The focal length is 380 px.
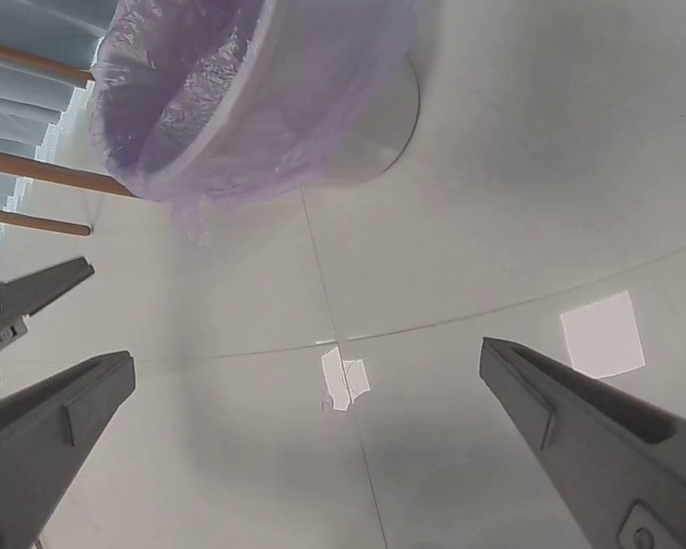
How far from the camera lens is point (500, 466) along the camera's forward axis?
34.4 cm

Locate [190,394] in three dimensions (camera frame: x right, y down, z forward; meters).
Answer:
(-0.246, 0.208, 0.604)

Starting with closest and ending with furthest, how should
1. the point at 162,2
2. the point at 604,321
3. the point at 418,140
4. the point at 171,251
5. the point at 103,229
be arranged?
the point at 162,2, the point at 604,321, the point at 418,140, the point at 171,251, the point at 103,229

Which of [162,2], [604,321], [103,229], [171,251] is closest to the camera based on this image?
[162,2]

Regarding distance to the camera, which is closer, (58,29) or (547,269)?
(547,269)

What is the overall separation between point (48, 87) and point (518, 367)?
122.6cm

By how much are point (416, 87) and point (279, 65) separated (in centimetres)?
23.7

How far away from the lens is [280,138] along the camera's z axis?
196 millimetres

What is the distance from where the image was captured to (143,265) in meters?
0.668

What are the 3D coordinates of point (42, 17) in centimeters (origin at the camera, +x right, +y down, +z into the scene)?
(-70.9, -55.7, 57.4)

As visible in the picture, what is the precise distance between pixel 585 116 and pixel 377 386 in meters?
0.329

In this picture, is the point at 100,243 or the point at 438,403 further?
the point at 100,243

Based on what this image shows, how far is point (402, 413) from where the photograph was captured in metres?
0.398

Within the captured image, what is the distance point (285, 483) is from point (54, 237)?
3.339 feet

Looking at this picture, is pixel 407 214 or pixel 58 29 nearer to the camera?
pixel 407 214

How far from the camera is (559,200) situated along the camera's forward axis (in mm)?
298

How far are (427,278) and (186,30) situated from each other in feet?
1.043

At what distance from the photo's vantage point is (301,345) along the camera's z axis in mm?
466

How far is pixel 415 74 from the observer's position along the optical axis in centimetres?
35.4

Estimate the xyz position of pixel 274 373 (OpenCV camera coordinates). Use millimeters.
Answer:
(-86, 130, 494)

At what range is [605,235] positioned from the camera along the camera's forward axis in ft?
0.922

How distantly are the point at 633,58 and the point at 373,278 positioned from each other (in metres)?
0.325

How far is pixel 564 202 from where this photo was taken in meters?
0.296
